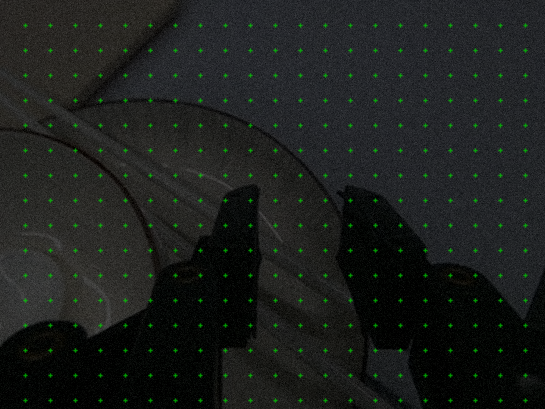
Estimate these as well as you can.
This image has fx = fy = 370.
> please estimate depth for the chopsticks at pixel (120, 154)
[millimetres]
Maybe 174 mm.
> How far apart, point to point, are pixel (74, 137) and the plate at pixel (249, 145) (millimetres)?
It's about 80 mm.
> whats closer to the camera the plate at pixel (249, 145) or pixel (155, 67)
The nearer one is the plate at pixel (249, 145).
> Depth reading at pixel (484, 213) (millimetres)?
Pixel (484, 213) sits about 188 mm away.
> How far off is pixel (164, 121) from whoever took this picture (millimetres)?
Somewhere near 171 mm.
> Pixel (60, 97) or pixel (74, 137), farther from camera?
Pixel (60, 97) is the more distant one.
